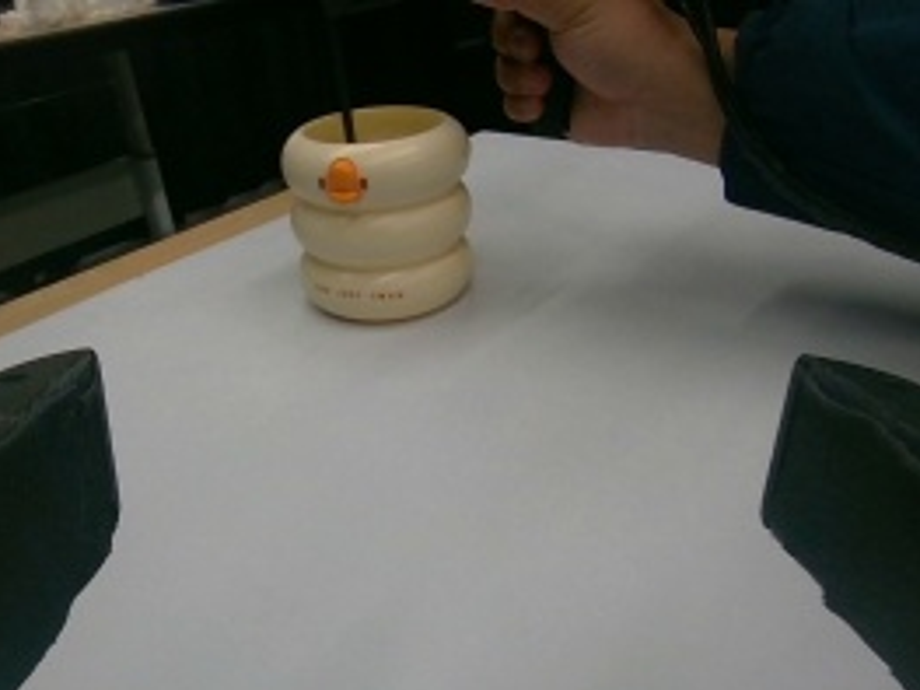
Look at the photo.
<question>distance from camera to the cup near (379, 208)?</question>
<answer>Around 396 mm</answer>
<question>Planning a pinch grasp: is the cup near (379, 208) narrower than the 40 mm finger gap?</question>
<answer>No</answer>
